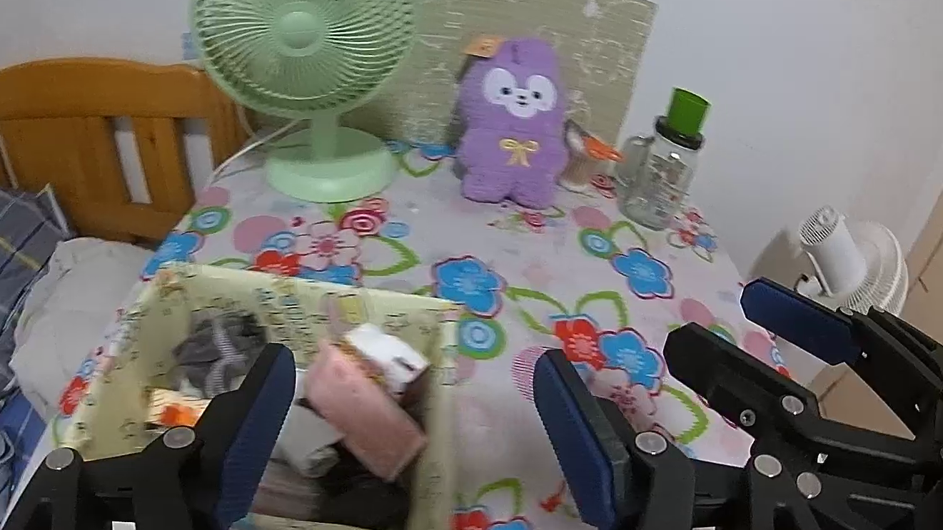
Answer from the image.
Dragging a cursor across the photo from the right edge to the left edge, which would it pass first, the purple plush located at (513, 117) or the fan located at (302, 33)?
the purple plush

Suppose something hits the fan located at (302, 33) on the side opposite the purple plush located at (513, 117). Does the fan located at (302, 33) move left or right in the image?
right

